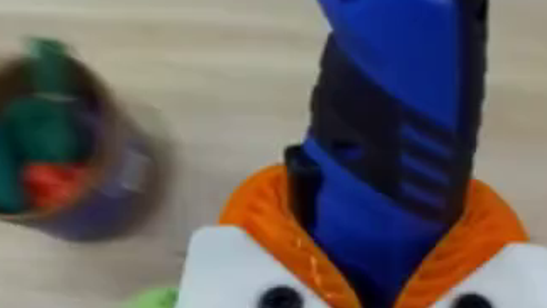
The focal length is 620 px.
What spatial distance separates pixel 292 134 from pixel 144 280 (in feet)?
0.582

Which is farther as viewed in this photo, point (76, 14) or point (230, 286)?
point (76, 14)

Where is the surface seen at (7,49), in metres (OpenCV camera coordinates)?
(-0.268, -0.107, 0.673)

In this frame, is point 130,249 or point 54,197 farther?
point 130,249

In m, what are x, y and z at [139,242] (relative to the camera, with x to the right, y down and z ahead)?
(-0.114, 0.077, 0.560)

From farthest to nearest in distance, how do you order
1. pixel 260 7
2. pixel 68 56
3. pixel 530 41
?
pixel 260 7, pixel 530 41, pixel 68 56

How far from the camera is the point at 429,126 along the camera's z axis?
0.157 m

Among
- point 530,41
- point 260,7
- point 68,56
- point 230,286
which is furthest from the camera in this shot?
point 260,7

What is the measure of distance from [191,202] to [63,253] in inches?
4.63

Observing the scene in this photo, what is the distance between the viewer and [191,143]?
0.588 m

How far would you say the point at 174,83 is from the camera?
2.020 feet

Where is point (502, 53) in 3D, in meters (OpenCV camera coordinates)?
(0.214, -0.094, 0.555)

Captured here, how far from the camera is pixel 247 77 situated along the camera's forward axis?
1.975 feet

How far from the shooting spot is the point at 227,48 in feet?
2.030

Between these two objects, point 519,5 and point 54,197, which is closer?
point 54,197

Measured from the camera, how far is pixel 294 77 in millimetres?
591

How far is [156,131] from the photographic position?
0.600 meters

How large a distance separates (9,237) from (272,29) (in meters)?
0.305

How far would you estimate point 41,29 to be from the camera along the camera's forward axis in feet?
2.211

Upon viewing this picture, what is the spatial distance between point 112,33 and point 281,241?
0.537 meters

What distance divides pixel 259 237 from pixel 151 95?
0.472 metres

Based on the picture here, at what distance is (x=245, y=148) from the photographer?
573 millimetres

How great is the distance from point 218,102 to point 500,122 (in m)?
0.263
